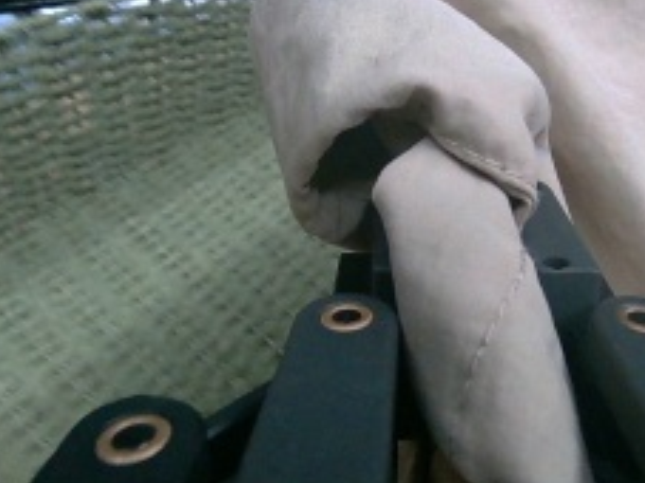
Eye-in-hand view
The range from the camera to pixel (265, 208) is 15.6in.
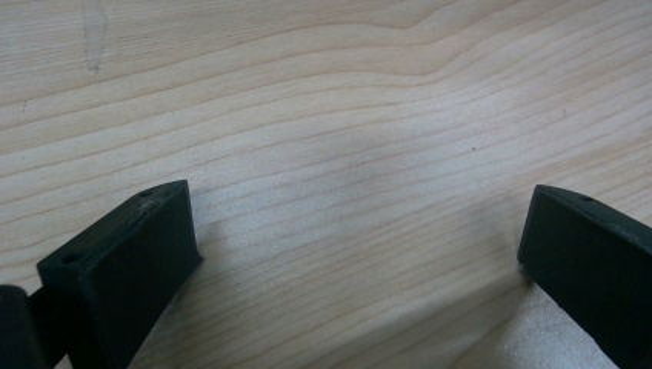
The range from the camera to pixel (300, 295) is 3.7in.
